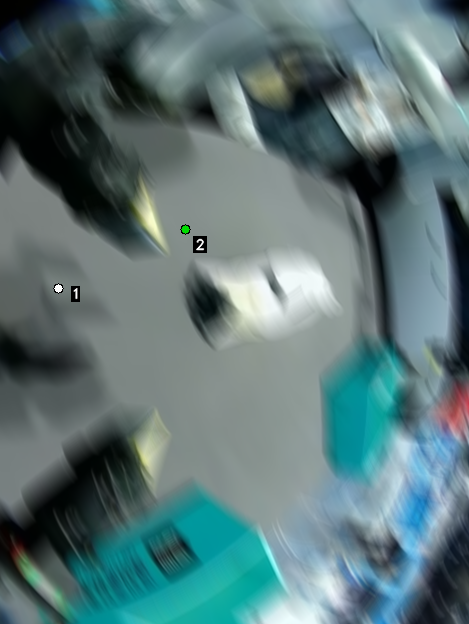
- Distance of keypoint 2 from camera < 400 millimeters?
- Yes.
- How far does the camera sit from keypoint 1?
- About 207 millimeters.
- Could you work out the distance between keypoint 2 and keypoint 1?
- About 189 millimeters.
